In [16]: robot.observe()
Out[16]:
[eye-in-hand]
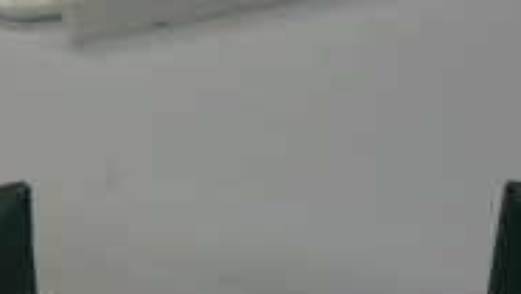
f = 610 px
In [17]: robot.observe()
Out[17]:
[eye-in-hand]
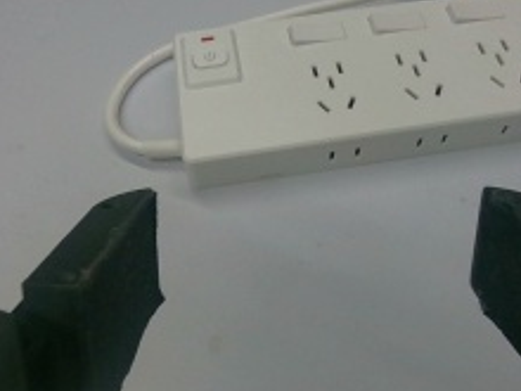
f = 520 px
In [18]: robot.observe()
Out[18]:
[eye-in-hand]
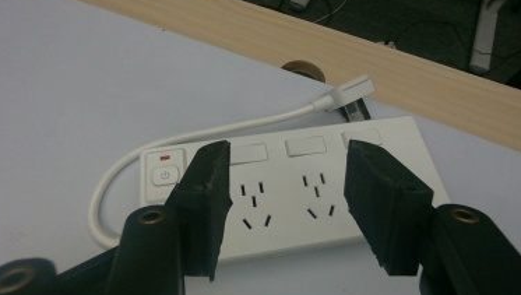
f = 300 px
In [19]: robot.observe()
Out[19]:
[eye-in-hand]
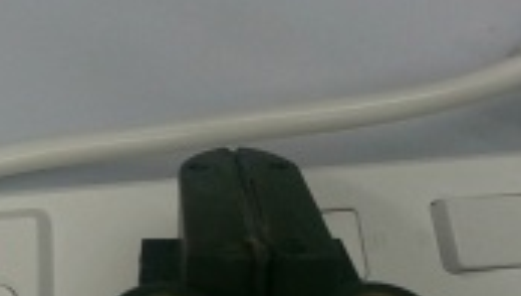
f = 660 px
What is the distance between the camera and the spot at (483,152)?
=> I'd estimate 16.7 cm.
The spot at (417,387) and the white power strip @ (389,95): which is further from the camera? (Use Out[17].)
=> That's the white power strip @ (389,95).
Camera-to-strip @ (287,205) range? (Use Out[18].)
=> It's roughly 20.5 cm from the lens.
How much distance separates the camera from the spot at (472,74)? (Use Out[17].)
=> 25.4 cm or so.
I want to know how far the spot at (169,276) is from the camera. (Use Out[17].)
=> I'd estimate 23.5 cm.
